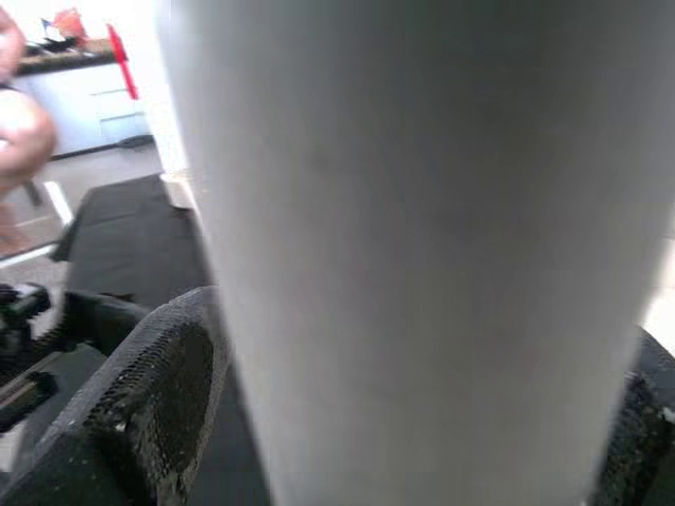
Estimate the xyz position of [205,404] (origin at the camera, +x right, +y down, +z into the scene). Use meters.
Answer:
(-0.024, 0.027, 0.077)

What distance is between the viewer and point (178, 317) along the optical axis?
7.4 centimetres

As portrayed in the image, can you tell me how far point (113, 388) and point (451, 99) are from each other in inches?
2.26

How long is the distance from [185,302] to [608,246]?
68mm

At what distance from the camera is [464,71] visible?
35mm

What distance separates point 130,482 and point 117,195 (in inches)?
31.02

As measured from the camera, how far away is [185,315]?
0.247 ft

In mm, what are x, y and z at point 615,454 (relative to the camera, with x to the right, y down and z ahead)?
(41, 30, 64)

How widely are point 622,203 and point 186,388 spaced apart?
0.066 m

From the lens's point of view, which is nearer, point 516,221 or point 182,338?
point 516,221

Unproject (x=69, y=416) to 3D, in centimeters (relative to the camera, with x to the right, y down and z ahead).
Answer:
(-3.7, 2.3, 5.9)

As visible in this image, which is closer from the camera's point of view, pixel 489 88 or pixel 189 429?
pixel 489 88

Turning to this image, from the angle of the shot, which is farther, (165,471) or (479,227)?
(165,471)

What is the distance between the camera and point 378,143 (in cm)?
4.0

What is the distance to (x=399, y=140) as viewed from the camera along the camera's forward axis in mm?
39

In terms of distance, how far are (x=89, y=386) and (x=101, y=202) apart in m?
0.765

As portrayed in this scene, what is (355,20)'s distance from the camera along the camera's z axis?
35 millimetres

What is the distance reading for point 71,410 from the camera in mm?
60

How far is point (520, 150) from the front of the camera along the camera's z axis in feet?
0.125

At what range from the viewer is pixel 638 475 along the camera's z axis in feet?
0.200
